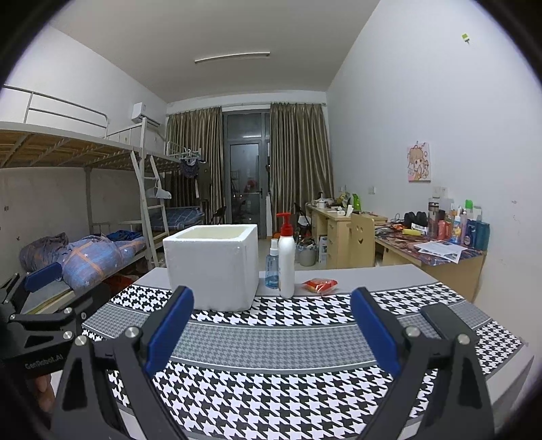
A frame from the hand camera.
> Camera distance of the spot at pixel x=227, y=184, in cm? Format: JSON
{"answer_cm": 401.9}
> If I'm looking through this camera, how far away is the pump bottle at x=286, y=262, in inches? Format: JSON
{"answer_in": 18.0}
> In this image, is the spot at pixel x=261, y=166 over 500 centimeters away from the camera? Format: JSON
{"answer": false}
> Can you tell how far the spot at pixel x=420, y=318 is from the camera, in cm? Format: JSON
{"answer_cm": 32.6}
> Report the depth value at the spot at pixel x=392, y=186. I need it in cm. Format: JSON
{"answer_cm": 174.7}
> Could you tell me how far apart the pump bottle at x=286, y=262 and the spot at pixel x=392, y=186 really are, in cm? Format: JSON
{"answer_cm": 179.5}
